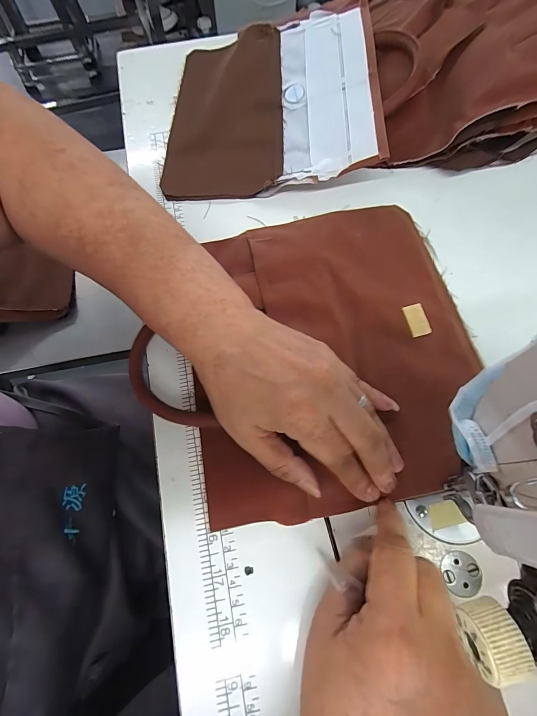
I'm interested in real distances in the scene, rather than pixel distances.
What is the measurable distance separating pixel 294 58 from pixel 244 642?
0.534 meters

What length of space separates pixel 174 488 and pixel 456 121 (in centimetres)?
39.8

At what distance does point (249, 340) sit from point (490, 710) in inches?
7.89

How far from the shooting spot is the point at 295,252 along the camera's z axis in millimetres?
298

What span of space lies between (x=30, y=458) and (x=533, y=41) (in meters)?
0.503

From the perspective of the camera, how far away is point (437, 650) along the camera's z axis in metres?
0.145

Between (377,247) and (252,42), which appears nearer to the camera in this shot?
(377,247)

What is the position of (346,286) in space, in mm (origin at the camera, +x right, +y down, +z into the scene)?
(66, -60, 284)

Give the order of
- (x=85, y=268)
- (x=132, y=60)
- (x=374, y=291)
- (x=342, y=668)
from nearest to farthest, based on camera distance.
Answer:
(x=342, y=668) → (x=85, y=268) → (x=374, y=291) → (x=132, y=60)

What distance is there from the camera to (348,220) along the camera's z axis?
0.321 m

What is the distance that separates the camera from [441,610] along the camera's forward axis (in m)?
0.162

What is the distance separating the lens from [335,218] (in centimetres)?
32.0

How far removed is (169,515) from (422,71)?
451 millimetres

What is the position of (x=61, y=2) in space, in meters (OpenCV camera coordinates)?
(-0.963, -1.655, 1.579)

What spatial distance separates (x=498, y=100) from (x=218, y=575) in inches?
16.97

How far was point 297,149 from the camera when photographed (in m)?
0.344

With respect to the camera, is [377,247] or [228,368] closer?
[228,368]

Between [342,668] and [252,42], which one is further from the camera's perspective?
[252,42]

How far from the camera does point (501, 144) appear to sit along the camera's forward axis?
32.9 centimetres

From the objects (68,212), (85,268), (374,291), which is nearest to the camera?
(68,212)

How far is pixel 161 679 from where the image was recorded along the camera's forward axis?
31.1cm

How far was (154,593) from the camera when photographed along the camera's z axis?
33.4 cm

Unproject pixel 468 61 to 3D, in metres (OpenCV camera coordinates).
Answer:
(0.190, -0.282, 0.322)
